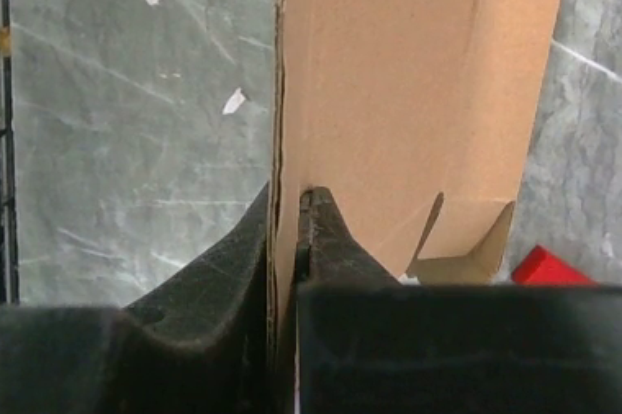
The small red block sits 27.9 cm from the gripper's fingertips.
